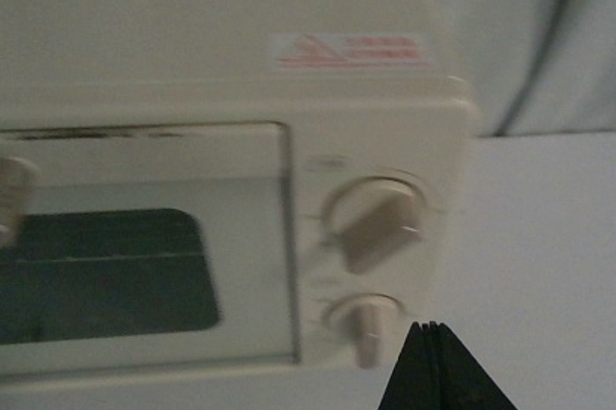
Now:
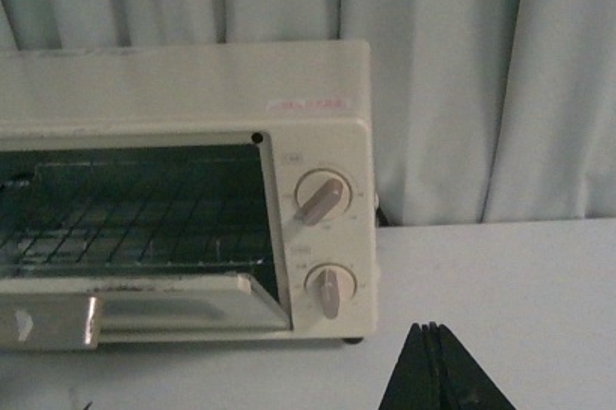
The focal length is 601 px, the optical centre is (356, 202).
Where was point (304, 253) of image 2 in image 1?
[329, 284]
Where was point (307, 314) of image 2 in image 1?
[323, 347]
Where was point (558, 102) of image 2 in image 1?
out of view
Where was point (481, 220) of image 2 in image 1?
[501, 132]
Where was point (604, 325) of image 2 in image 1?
out of view
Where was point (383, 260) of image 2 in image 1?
hidden
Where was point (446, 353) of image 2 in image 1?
on the gripper
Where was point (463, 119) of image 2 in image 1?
[512, 7]
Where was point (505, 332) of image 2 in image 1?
[563, 318]
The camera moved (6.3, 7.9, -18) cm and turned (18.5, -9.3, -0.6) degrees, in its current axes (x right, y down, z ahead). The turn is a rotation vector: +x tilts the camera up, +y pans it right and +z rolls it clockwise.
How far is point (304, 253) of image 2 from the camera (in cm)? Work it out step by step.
Match in image 1: (329, 284)
Lens distortion: small
With the camera's turn undone = (329, 284) rotated by (-18.5, 9.3, 0.6) degrees = (428, 501)
Parallax in y = 501 - 253 = 248 px
Pixels from centre = 501 - 202 = 299 px
Depth = (focal length · move down - pixels from centre · move ahead) / parallax = (601 · 7.9 - 299 · (-18)) / 248 = (4747.9 - (-5382)) / 248 = 10129.9 / 248 = 40.8 cm
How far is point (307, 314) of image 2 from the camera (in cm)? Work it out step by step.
Match in image 1: (323, 347)
Lens distortion: small
With the camera's turn undone = (323, 347) rotated by (-18.5, 9.3, 0.6) degrees = (421, 580)
Parallax in y = 580 - 314 = 266 px
Pixels from centre = 580 - 202 = 378 px
Depth = (focal length · move down - pixels from centre · move ahead) / parallax = (601 · 7.9 - 378 · (-18)) / 266 = (4747.9 - (-6804)) / 266 = 11551.9 / 266 = 43.4 cm
